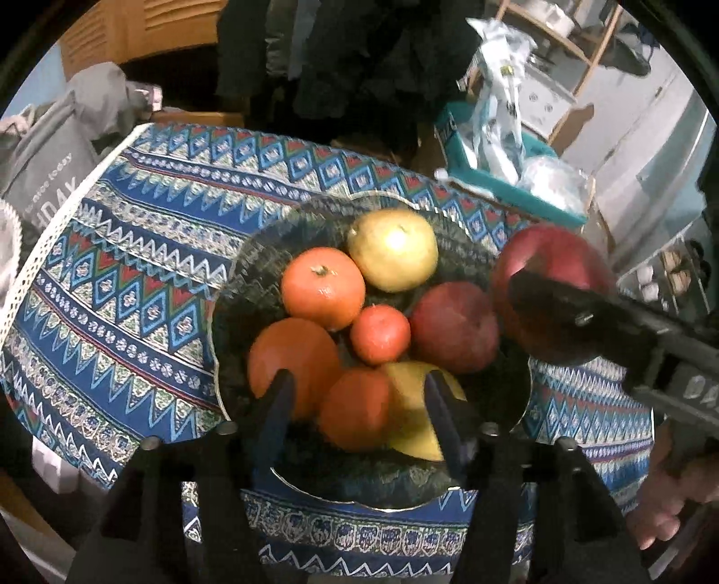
Which one's nearer, the yellow-green apple at (392, 249) or the teal box at (494, 180)? -> the yellow-green apple
Would you say the spot at (231, 109) or the dark red apple at (454, 328) is farther from the camera? -> the spot at (231, 109)
What's the depth of the yellow fruit at (411, 418) in this frame, in inches? -> 6.1 in
Tell me how far into the scene the dark woven bowl at (252, 270) sits, measured from the camera. (Unit: inches) -> 7.6 in
Depth reading at the blue patterned tablecloth at (135, 270), in inches? -> 7.9 in
What distance is there between the dark woven bowl at (252, 270) and the yellow-green apple at (392, 249), in inches? -> 4.1 in
Let me know the depth of the spot at (568, 175). (Unit: inches) -> 15.6 in
Tell me: the spot at (559, 345) or the spot at (183, 234), which is nearer the camera? -> the spot at (559, 345)
